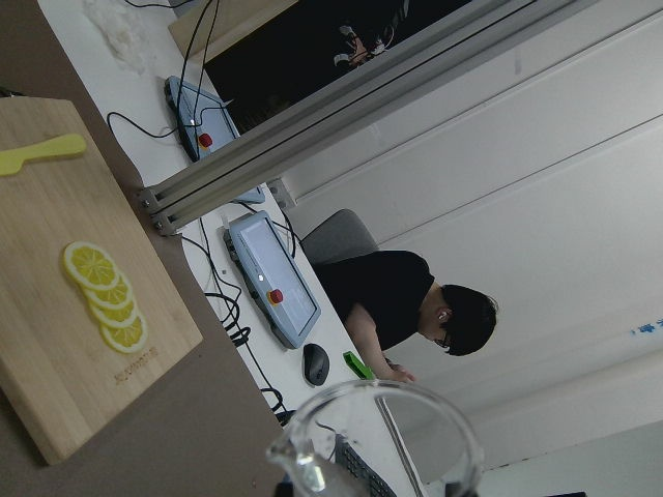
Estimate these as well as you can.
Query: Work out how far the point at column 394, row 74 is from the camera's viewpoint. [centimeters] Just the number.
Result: 52.0
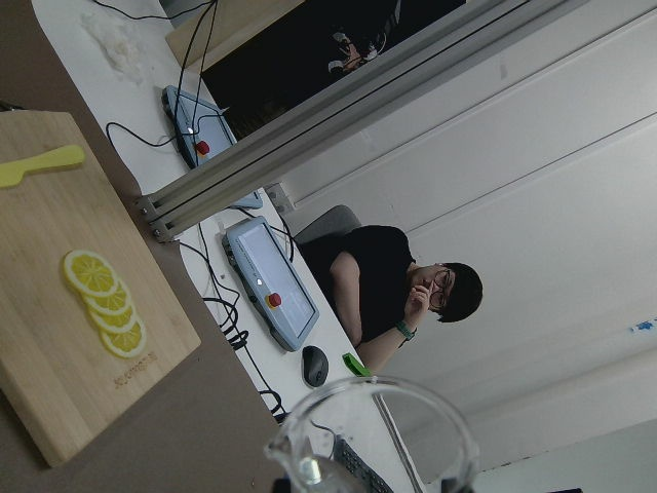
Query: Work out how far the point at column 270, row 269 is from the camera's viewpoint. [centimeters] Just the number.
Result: 108.5
